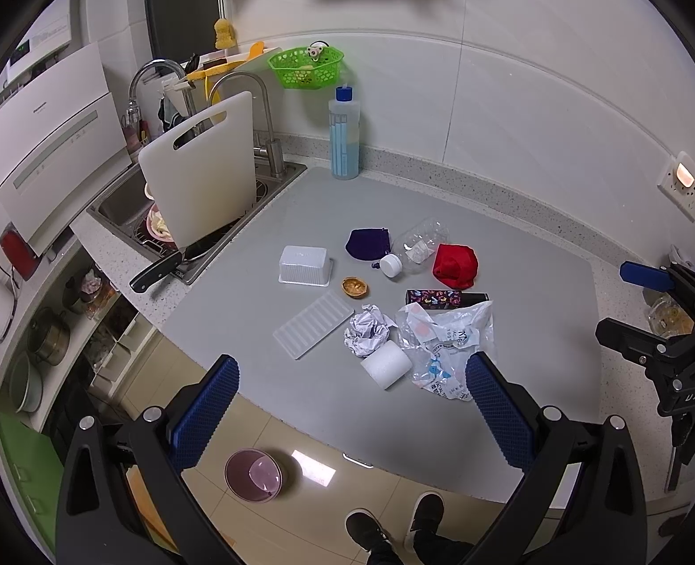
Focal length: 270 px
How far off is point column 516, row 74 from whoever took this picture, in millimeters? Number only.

298

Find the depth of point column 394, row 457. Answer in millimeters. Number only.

263

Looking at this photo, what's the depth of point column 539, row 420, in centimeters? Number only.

6.0

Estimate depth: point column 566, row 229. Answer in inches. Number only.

17.7

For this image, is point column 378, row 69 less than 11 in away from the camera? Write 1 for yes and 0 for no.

0

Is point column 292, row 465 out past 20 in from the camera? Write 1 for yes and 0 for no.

1

